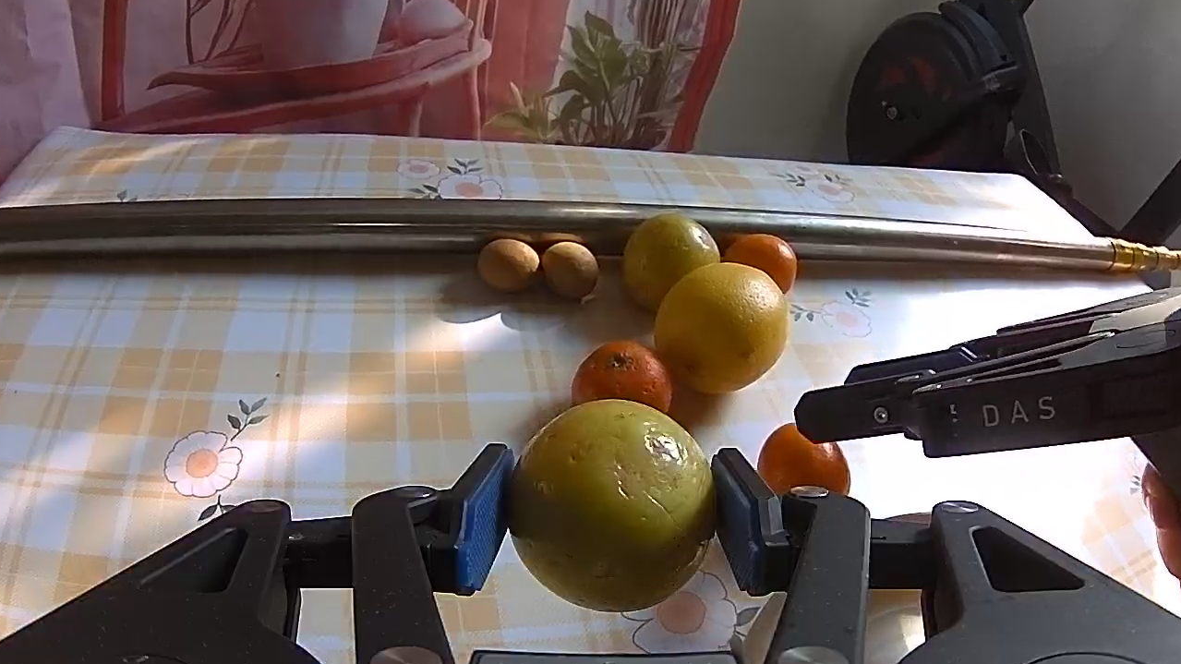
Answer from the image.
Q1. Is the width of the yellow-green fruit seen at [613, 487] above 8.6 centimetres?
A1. No

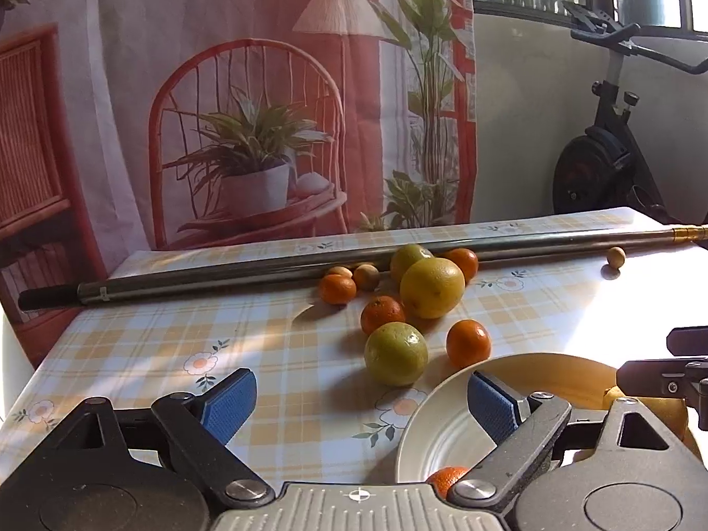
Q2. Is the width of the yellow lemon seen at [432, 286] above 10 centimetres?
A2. No

